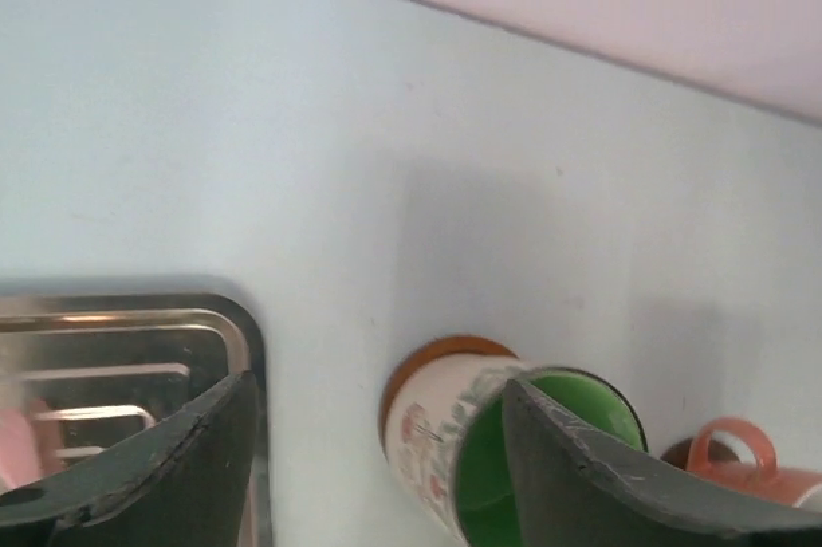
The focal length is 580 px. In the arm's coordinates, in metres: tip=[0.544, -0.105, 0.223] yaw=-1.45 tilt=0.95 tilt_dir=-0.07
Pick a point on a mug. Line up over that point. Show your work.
Mug: at (803, 488)
Spot straight below the gripper: (291, 366)
Offset right in the picture ≈ 0.276 m
Offset up in the picture ≈ -0.069 m
Picture right, in the arm's axes = (cos(yaw), sin(yaw)) = (cos(-1.45), sin(-1.45)) = (0.121, -0.993)
Picture up, in the arm's axes = (-sin(yaw), cos(yaw)) = (0.993, 0.121)
Move = offset right · picture right + offset up · picture up = 0.276 · (0.121, -0.993) + (-0.069) · (0.993, 0.121) = (-0.035, -0.282) m
Target = tip + move = (0.544, -0.105) + (-0.035, -0.282) = (0.509, -0.387) m
Distance to move = √((-0.035)² + (-0.282)²) = 0.284 m
Lined up already (within 0.02 m)? 0.284 ≥ 0.02, so no
